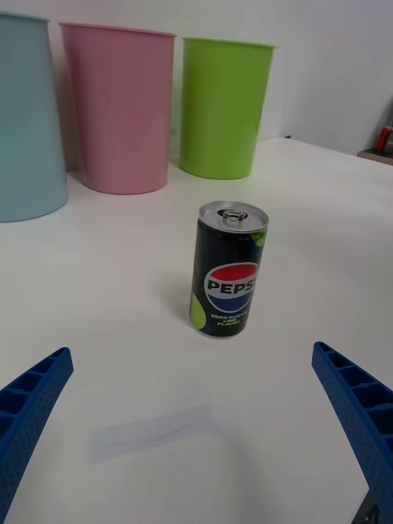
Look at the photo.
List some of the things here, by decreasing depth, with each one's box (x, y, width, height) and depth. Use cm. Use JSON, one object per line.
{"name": "green bin", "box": [180, 38, 93, 141], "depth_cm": 53.0}
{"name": "pink bin", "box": [61, 24, 114, 170], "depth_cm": 43.1}
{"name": "light blue bin", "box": [0, 11, 67, 211], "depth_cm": 40.7}
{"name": "black pepsi can", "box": [190, 201, 79, 136], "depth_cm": 22.1}

